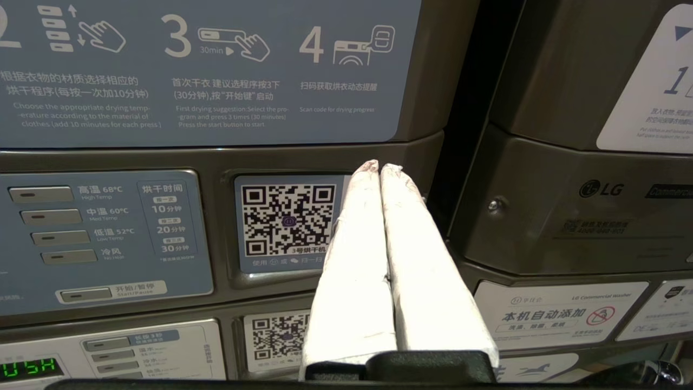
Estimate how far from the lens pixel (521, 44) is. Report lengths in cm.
25.2 centimetres
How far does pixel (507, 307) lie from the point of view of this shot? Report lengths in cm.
36.5 centimetres
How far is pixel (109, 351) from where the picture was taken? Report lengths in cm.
27.0 centimetres
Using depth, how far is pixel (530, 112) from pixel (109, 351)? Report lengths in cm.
36.8 centimetres
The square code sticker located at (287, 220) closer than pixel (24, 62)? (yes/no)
no
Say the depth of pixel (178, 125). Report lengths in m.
0.188 metres
